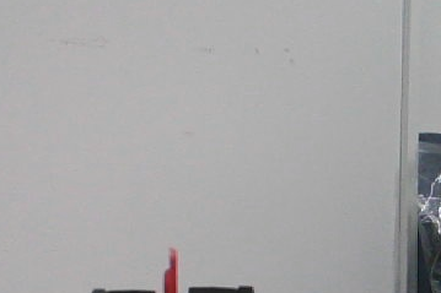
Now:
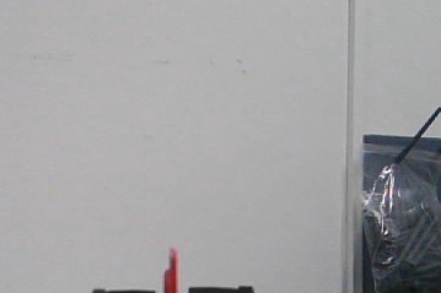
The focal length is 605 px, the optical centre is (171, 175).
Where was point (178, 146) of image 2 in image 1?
[220, 143]
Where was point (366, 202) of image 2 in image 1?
[423, 207]
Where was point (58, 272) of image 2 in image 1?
[87, 282]
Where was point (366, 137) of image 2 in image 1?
[422, 136]
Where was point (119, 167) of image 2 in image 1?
[156, 165]
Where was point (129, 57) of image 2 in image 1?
[168, 42]
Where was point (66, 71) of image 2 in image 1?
[99, 58]
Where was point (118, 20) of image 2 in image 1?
[156, 1]
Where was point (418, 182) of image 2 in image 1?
out of view
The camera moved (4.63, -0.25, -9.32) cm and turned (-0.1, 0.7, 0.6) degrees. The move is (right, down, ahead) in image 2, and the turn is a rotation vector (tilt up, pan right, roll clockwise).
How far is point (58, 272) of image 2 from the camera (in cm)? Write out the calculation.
In image 1: (87, 282)
Lens distortion: small
Corrected for the turn = (87, 282) rotated by (0.1, -0.7, -0.6) degrees = (81, 282)
Parallax in x = 81 - 58 = 23 px
Pixels from centre = 81 - 171 = -90 px
Depth = (focal length · move right - pixels from centre · move ahead) / parallax = (605 · 4.63 - (-90) · (-9.32)) / 23 = (2801.15 - 838.8) / 23 = 1962.35 / 23 = 85.3 cm
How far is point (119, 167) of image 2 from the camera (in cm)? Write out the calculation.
In image 1: (156, 165)
Lens distortion: small
Corrected for the turn = (156, 165) rotated by (0.1, -0.7, -0.6) degrees = (148, 164)
Parallax in x = 148 - 119 = 29 px
Pixels from centre = 148 - 171 = -23 px
Depth = (focal length · move right - pixels from centre · move ahead) / parallax = (605 · 4.63 - (-23) · (-9.32)) / 29 = (2801.15 - 214.36) / 29 = 2586.79 / 29 = 89.2 cm
